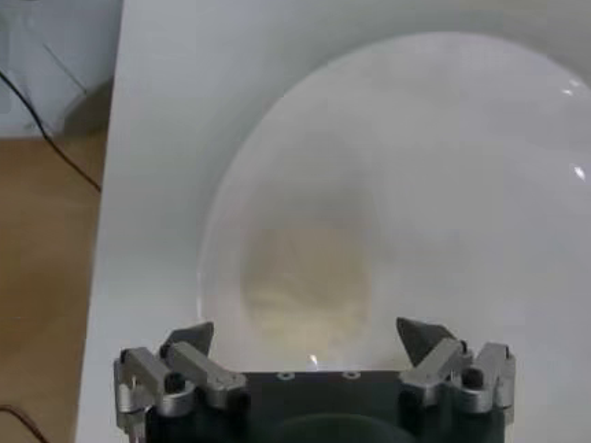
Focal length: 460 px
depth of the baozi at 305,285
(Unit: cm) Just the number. 29.5
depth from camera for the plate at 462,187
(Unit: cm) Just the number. 30.8
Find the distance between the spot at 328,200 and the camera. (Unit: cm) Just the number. 29.3
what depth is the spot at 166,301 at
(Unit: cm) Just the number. 29.4
